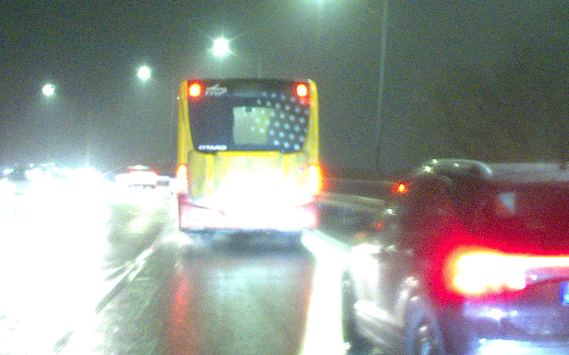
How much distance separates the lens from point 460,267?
223 inches

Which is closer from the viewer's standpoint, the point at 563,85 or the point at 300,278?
the point at 300,278

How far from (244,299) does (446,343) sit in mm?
12706

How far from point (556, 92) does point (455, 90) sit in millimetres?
3531

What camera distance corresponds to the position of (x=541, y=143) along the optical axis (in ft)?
82.0

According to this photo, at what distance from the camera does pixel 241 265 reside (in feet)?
60.3

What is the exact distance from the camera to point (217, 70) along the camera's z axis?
718 inches

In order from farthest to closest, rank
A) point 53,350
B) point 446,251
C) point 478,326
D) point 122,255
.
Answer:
point 122,255, point 53,350, point 446,251, point 478,326

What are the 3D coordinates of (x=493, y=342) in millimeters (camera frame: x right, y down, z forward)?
(989, 780, 5098)

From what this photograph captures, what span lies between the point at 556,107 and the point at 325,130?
72.6 feet

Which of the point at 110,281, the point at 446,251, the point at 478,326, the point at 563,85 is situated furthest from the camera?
the point at 563,85

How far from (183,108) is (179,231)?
2.11 m

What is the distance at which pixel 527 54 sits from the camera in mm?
38298

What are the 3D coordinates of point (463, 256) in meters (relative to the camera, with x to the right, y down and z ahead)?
(0.94, 0.41, 5.63)

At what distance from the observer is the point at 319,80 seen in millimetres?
18599

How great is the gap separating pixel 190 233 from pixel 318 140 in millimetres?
2713

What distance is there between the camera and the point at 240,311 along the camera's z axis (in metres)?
18.4

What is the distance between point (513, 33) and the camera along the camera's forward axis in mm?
38590

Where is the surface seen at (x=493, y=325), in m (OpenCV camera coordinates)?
(1.01, 0.71, 5.19)

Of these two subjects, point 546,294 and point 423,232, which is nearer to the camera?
point 546,294

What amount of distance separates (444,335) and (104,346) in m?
4.45

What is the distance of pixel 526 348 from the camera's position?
199 inches

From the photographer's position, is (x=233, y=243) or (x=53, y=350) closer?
(x=53, y=350)
